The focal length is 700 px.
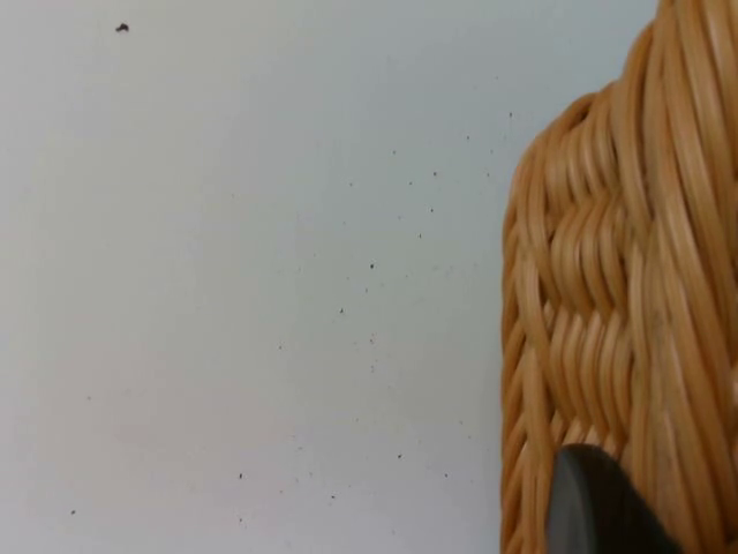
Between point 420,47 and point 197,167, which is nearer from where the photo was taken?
point 197,167

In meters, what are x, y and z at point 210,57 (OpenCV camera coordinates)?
(-0.058, -0.083, 0.254)

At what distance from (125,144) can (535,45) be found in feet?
0.643

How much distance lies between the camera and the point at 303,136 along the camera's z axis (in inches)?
10.43

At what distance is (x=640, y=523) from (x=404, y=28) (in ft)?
0.819

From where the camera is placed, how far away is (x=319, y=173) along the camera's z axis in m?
0.266

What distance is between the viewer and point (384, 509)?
0.265 m

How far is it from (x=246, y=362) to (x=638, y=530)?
6.89 inches

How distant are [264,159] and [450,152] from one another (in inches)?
3.21

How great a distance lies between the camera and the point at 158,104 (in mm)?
243

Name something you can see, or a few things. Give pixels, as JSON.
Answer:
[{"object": "woven wall", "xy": [623, 290]}]

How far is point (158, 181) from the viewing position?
0.240 meters

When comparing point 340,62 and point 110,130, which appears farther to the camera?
point 340,62

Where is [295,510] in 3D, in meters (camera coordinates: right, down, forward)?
(-0.027, 0.078, 0.249)

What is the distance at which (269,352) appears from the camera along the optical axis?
0.822ft

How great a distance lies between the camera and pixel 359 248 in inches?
10.63

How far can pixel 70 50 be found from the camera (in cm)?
23.1
